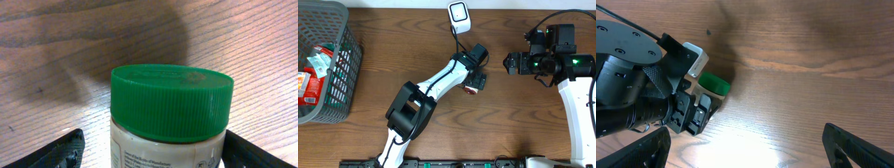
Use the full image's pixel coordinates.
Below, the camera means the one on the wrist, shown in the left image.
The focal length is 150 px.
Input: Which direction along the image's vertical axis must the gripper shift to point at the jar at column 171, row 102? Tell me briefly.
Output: The gripper should go up.
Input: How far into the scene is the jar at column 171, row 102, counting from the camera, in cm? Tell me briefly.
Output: I'd say 5.6 cm.
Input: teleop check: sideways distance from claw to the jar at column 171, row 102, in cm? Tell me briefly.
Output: Roughly 0.9 cm right for the jar at column 171, row 102.
